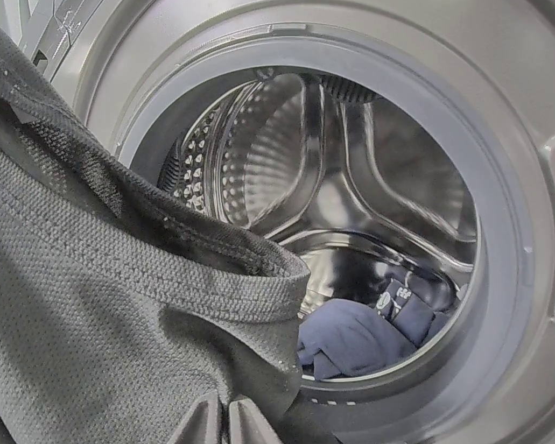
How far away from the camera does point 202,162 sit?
0.505 metres

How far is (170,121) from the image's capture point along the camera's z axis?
7.56 inches

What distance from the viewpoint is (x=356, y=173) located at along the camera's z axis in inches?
15.95

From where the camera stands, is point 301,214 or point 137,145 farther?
point 301,214

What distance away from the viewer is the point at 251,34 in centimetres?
13.6

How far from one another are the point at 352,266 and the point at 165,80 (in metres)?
0.438

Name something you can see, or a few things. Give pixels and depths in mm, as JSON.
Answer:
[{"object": "drum", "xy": [347, 159], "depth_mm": 405}]

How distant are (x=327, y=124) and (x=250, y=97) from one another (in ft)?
0.469

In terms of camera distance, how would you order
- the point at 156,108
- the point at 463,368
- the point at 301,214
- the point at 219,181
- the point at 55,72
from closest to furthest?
the point at 463,368 < the point at 156,108 < the point at 55,72 < the point at 301,214 < the point at 219,181

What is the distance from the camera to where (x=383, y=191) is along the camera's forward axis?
0.401 m

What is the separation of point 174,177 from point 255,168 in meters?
0.253

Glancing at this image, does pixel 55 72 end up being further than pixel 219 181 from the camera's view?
No

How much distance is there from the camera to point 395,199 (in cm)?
40.0

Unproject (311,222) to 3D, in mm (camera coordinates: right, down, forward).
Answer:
(56, 1, 464)

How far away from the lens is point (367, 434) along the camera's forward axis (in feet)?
0.587

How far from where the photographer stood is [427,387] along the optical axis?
0.589 ft

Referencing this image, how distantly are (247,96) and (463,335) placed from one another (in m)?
0.442

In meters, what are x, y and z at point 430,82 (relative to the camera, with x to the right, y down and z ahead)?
(0.069, -0.061, 0.113)
